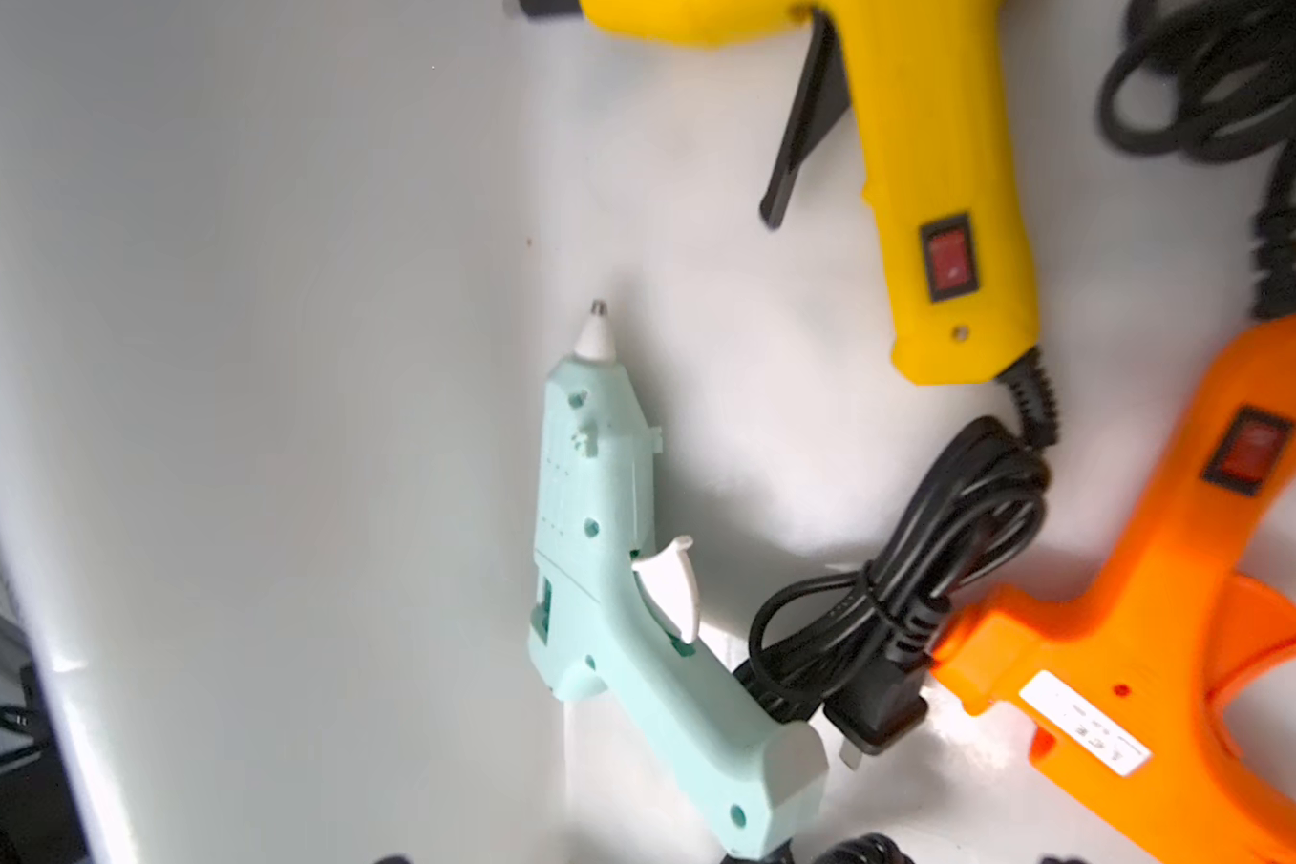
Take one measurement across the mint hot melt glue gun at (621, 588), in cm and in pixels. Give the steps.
Real size ≈ 12.4 cm
Endpoints: (542, 429), (756, 859)
Apparent size = √((756 - 542)² + (859 - 429)²) = 480 px
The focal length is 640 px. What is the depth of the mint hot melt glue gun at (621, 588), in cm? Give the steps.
Distance from the camera = focal length · real size / apparent size = 640 · 12.4 / 480 = 16.5 cm
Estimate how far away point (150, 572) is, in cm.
12.9
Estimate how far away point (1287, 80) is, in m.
0.12
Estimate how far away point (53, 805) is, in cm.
36.8
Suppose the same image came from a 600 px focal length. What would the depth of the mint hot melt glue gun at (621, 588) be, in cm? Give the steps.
Distance from the camera = focal length · real size / apparent size = 600 · 12.4 / 480 = 15.5 cm
